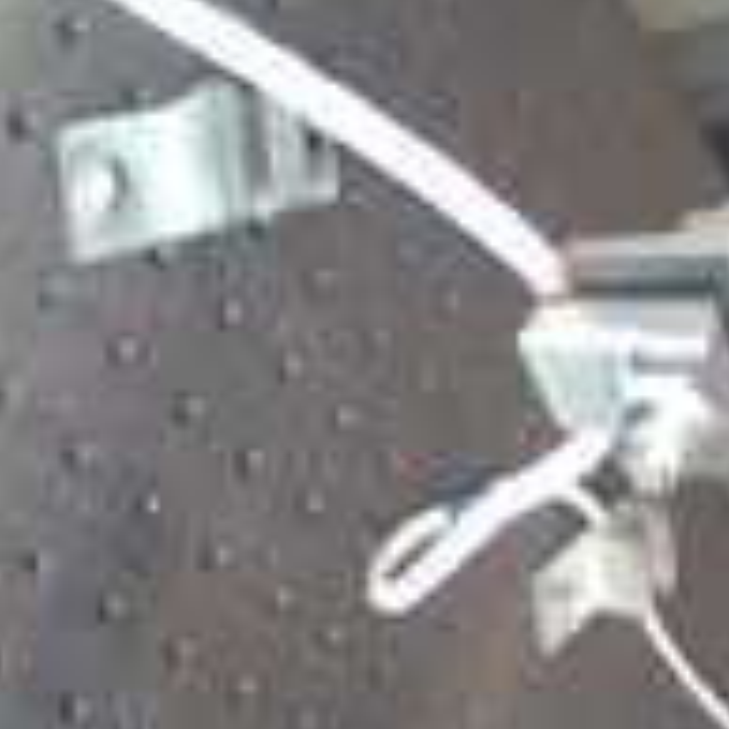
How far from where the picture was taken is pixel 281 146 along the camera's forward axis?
220 millimetres

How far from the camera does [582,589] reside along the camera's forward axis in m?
0.34

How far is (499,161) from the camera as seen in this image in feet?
1.00

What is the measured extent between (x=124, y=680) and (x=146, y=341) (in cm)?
7.5

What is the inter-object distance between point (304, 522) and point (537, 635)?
0.12m

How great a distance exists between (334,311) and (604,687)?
0.652 ft

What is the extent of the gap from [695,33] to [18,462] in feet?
2.98

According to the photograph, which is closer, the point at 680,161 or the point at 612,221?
the point at 612,221

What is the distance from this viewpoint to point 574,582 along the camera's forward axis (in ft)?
1.09

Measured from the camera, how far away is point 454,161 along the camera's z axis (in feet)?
0.96

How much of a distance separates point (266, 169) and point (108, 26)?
2.26 inches

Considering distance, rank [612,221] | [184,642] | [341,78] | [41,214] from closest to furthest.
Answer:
1. [41,214]
2. [184,642]
3. [341,78]
4. [612,221]

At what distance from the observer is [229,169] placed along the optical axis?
8.28 inches

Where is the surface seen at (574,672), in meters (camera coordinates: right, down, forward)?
(0.093, 0.104, 0.340)

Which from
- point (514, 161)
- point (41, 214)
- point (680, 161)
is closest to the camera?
point (41, 214)

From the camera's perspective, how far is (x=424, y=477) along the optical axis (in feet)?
0.94

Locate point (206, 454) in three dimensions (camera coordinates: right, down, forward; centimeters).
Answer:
(-4.8, 2.0, 23.8)

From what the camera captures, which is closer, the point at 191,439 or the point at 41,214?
the point at 41,214

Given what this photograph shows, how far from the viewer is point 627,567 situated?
1.063ft

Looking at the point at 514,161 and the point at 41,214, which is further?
the point at 514,161

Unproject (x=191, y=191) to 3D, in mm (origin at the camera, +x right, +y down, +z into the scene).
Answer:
(-50, -37, 224)

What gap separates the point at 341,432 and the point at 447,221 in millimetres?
71

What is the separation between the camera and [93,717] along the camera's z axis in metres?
0.22
